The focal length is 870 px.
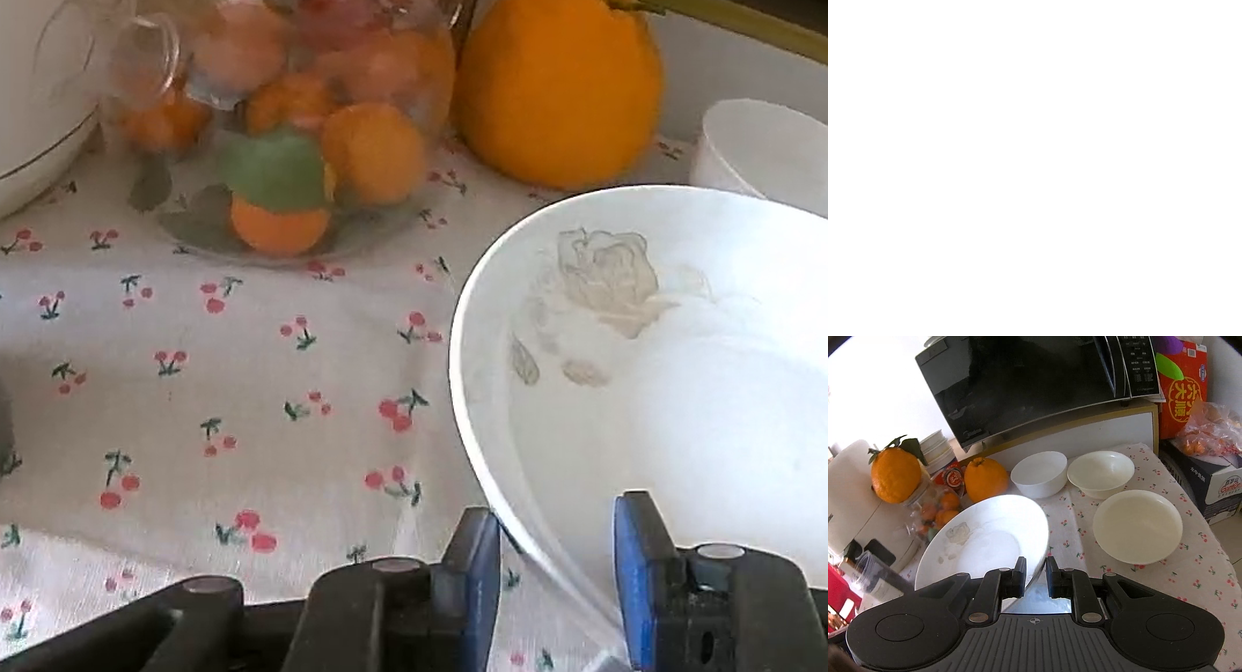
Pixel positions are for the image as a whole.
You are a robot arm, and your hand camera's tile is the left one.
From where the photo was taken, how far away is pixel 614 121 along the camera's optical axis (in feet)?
1.129

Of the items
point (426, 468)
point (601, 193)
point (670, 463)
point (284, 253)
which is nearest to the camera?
point (670, 463)

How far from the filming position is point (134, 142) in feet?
0.973

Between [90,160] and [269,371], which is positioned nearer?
[269,371]

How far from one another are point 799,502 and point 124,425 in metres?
0.191

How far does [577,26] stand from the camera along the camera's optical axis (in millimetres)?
329

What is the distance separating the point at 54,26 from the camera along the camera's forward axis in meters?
0.241

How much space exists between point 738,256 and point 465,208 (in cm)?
14.4

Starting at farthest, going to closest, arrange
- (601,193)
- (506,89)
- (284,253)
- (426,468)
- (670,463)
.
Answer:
(506,89)
(284,253)
(426,468)
(601,193)
(670,463)

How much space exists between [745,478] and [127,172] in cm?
24.4

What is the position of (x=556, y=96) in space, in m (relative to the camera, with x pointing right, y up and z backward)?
(0.056, 0.097, -0.337)

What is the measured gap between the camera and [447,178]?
1.200 feet

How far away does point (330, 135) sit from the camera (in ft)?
0.988

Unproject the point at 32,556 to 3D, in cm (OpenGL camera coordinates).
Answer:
(-10.6, -5.9, -21.4)

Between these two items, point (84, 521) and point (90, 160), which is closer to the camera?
point (84, 521)

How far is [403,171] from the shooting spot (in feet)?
1.042

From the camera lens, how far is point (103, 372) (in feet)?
0.861

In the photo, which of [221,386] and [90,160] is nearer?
[221,386]

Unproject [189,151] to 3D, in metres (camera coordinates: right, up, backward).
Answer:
(-0.079, 0.062, -0.287)

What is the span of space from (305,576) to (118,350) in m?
0.097

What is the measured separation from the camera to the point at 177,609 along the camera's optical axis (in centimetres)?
9.2

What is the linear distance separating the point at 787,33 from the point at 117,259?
13.92 inches
